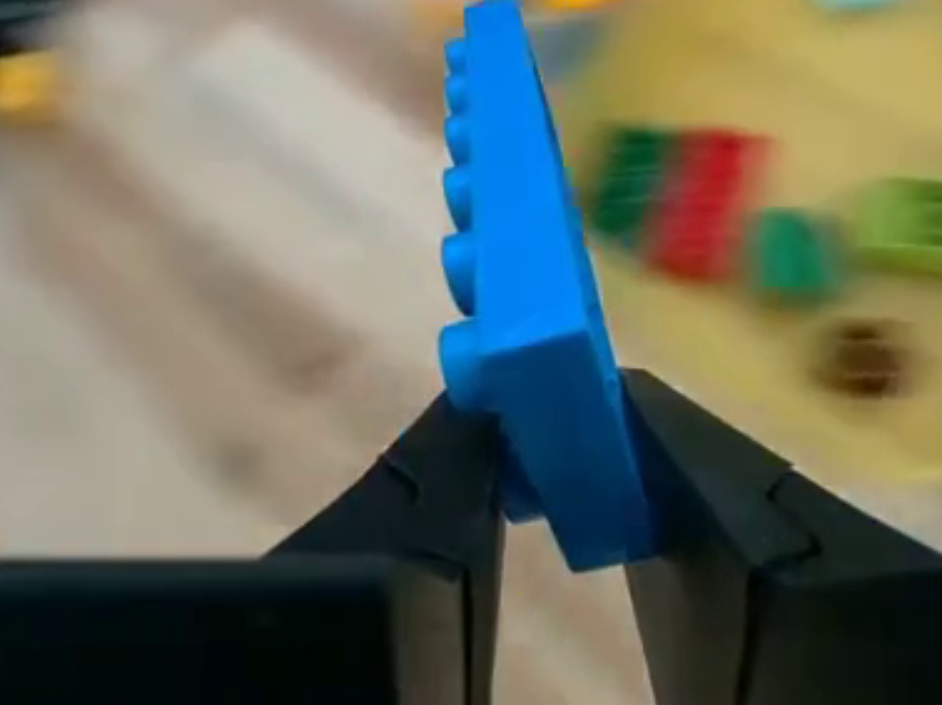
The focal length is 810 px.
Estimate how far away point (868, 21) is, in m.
0.38
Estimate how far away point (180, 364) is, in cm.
37.2
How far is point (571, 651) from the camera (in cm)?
29.4
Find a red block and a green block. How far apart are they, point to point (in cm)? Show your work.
Red block: at (718, 158), depth ≈ 34.3 cm
Green block: at (940, 227), depth ≈ 31.2 cm
Offset across the image ≈ 8.3 cm
Depth offset = 34.3 - 31.2 = 3.1 cm
Straight-line distance = √(offset across the image² + depth offset²) = √(8.3² + 3.1²) = 8.9 cm
